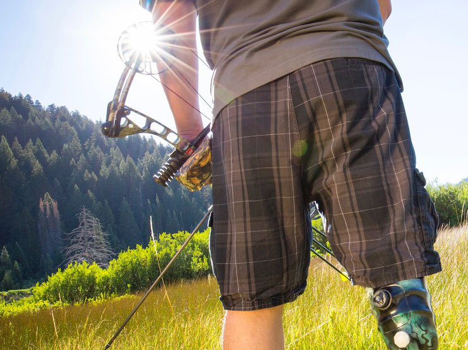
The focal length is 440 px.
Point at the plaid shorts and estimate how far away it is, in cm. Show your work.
Position in the image: (322, 167)
Endpoints: (239, 309), (389, 70)
Size in the image = √((389 − 239)² + (309 − 70)²) = 282 px
Physical size ≈ 55.1 cm
Distance = focal length × physical size ÷ size in the image = 440 × 55.1 ÷ 282 = 86.0 cm
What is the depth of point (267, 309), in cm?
89.5
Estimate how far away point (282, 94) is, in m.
0.869
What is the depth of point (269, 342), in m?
0.899
